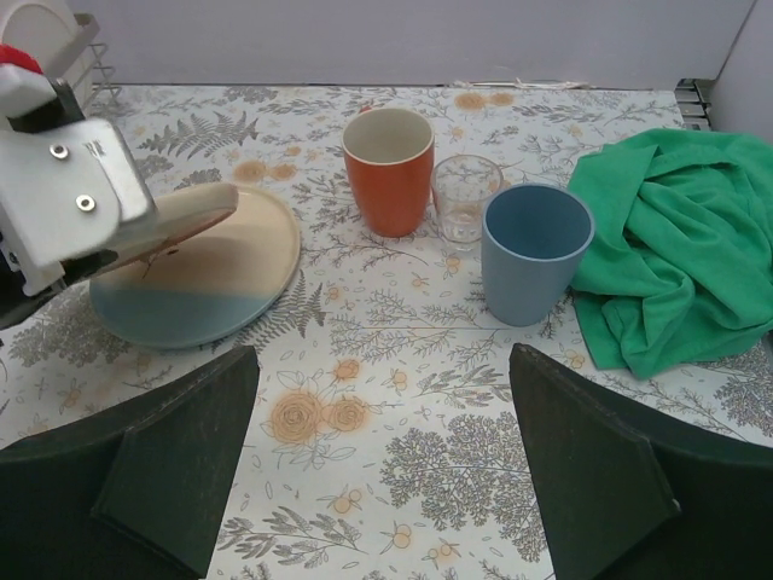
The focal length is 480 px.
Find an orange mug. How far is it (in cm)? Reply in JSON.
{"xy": [388, 141], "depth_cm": 44.8}
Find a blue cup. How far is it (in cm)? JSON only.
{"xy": [538, 226], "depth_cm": 38.1}
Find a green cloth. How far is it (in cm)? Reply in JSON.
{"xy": [672, 283], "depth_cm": 33.7}
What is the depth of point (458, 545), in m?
0.314
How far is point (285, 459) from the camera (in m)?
0.356
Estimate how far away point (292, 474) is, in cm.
35.0
